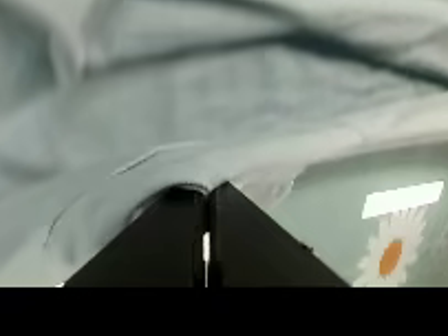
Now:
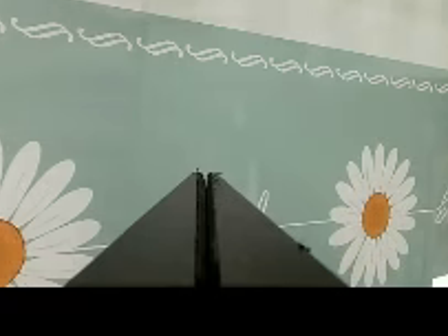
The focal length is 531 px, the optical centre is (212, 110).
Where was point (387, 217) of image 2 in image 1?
[398, 257]
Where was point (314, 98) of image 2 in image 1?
[368, 172]
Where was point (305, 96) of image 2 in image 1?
[362, 171]
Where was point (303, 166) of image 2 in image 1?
[347, 229]
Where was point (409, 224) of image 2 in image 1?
[413, 259]
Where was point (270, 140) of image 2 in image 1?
[327, 213]
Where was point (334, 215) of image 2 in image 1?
[360, 263]
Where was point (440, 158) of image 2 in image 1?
out of view
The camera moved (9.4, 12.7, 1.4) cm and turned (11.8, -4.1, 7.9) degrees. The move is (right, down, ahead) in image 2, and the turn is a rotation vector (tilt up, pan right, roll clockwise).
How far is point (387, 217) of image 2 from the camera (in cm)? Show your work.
Same point in image 1: (398, 257)
Lens distortion: small
Without the rotation = (398, 257) rotated by (-11.8, 4.1, -7.9) degrees = (488, 356)
Disparity in y = 356 − 217 = 139 px
Pixels from centre = 356 − 110 = 246 px
Depth = (focal length × move down − pixels from centre × move ahead) / disparity = (531 × 12.7 − 246 × 1.4) / 139 = (6743.7 − 344.4) / 139 = 6399.3 / 139 = 46.0 cm
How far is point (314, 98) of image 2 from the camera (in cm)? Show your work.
Same point in image 1: (368, 172)
Lens distortion: small
Without the rotation = (368, 172) rotated by (-11.8, 4.1, -7.9) degrees = (434, 263)
Disparity in y = 263 − 98 = 165 px
Pixels from centre = 263 − 110 = 153 px
Depth = (focal length × move down − pixels from centre × move ahead) / disparity = (531 × 12.7 − 153 × 1.4) / 165 = (6743.7 − 214.2) / 165 = 6529.5 / 165 = 39.6 cm
